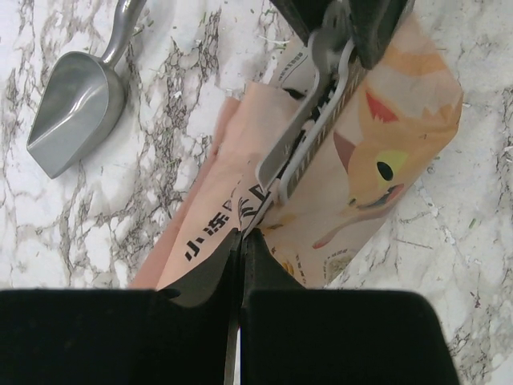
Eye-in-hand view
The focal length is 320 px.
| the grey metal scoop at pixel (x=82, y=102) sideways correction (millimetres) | left: 190 |
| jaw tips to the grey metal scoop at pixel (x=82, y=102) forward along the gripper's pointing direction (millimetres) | 228 |
